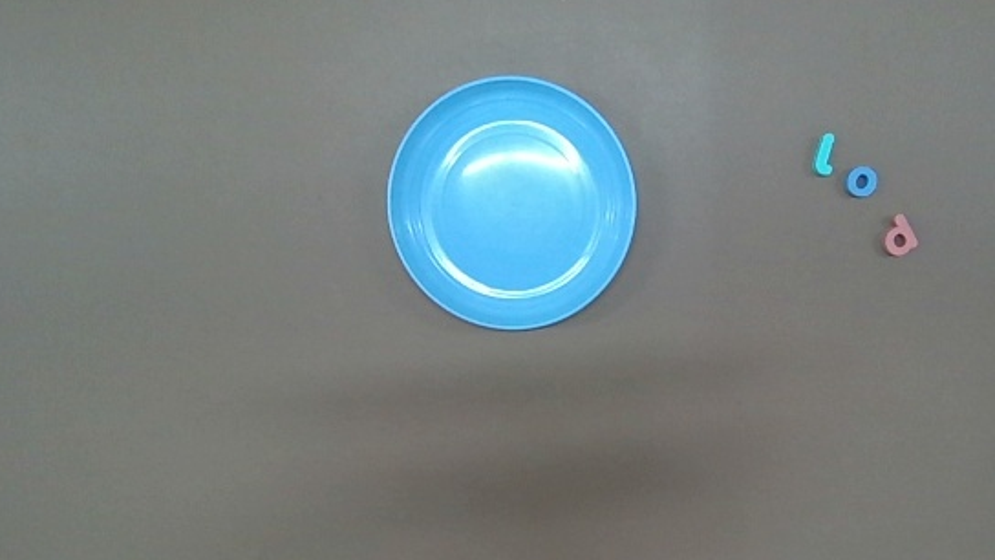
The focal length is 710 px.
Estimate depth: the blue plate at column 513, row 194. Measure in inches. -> 22.9in
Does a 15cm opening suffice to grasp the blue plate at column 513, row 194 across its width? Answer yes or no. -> no
